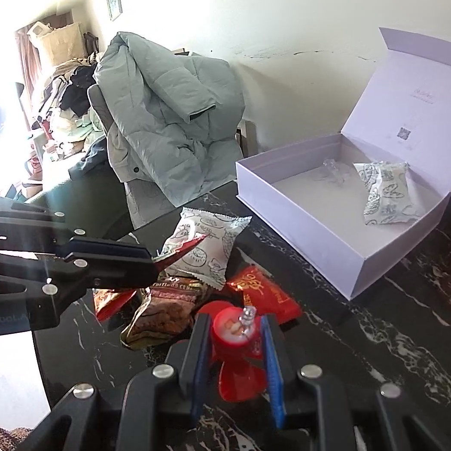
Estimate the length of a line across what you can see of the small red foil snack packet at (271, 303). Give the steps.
Actual size ~ 6.7 cm
Endpoints: (237, 274), (290, 320)
Size in the image = sqrt((290 - 237)**2 + (320 - 274)**2) = 70 px
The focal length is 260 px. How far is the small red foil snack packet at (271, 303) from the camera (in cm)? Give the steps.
Depth = focal length * actual size / size in the image = 260 * 6.7 / 70 = 24.9 cm
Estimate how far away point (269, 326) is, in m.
0.103
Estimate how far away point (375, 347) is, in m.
0.207
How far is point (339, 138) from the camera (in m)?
0.413
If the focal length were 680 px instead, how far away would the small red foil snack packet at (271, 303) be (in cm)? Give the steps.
Depth = focal length * actual size / size in the image = 680 * 6.7 / 70 = 65.1 cm
